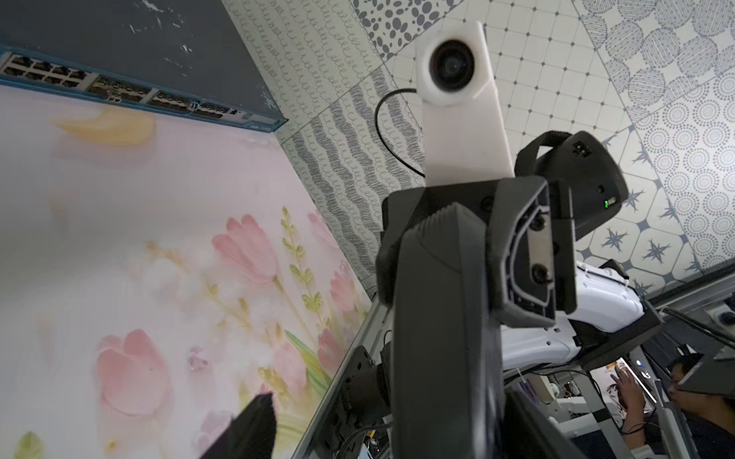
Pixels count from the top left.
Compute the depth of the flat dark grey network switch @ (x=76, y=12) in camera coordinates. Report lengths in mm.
The depth is 355 mm.
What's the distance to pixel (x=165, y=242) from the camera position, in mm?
The camera is 372 mm from pixel (x=165, y=242).
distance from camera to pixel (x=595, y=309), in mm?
Estimated at 371 mm.
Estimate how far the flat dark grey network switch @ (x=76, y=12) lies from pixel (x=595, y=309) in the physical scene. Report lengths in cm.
Estimated: 63.4 cm.
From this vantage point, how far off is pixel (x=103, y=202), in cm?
The depth is 33.6 cm.
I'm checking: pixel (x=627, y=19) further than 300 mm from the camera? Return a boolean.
True
